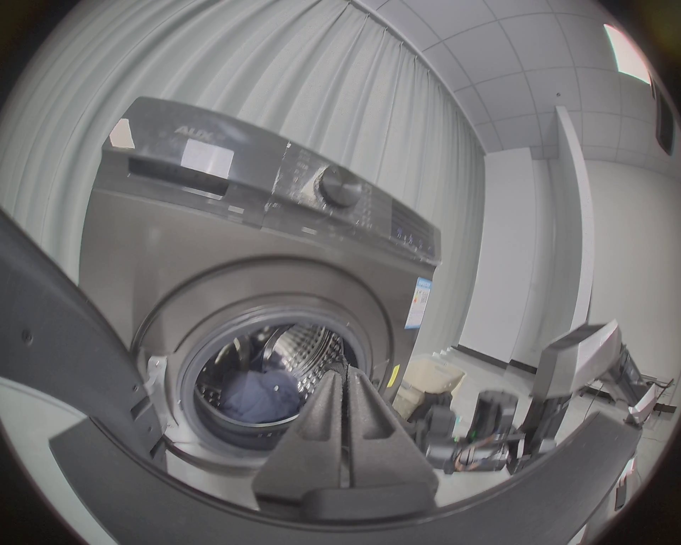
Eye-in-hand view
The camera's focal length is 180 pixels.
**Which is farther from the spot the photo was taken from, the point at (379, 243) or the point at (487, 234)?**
point at (487, 234)

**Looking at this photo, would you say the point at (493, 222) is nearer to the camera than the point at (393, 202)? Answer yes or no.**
No.

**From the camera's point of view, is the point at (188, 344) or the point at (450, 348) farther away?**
point at (450, 348)

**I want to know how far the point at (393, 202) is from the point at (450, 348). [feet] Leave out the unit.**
7.9

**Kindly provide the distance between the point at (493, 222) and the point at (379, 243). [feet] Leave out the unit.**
8.8

